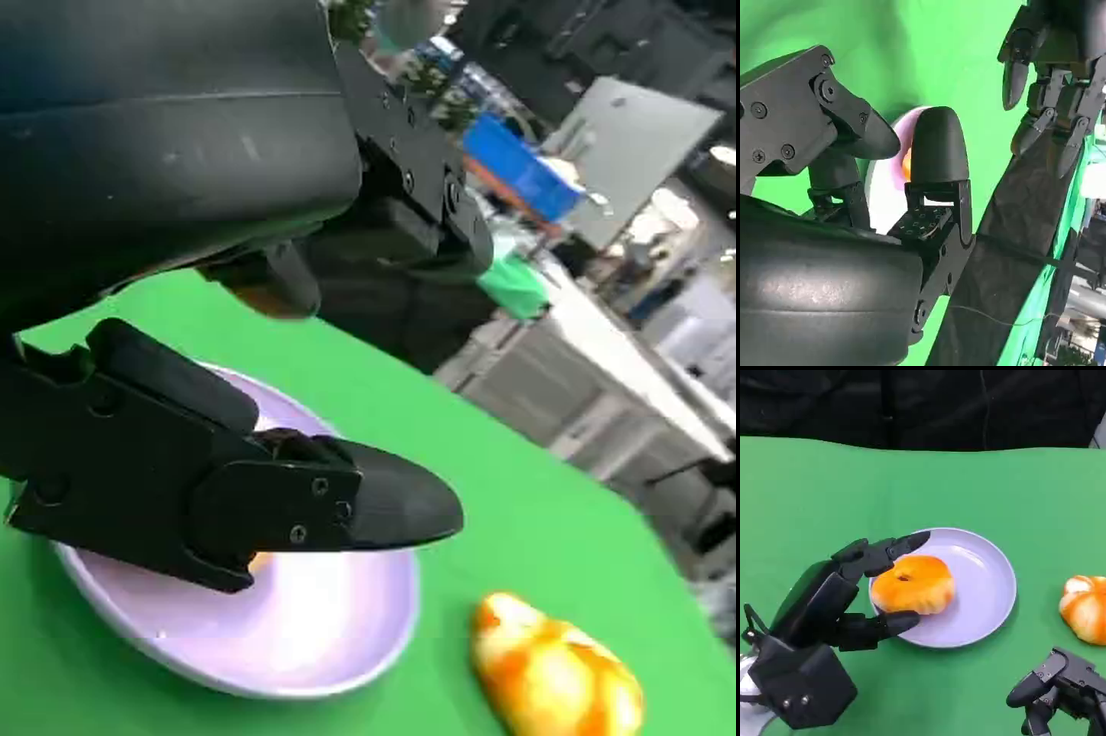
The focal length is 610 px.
What distance separates the plate located at (275, 635) from the camera (meters)? Just the number. -> 0.263
Compare the depth of the pumpkin-shaped bun located at (557, 675) and the spot at (395, 291); which is closer to the camera? -> pumpkin-shaped bun located at (557, 675)
Which is closest to the camera between the spot at (591, 133) and the spot at (143, 615)? -> spot at (143, 615)
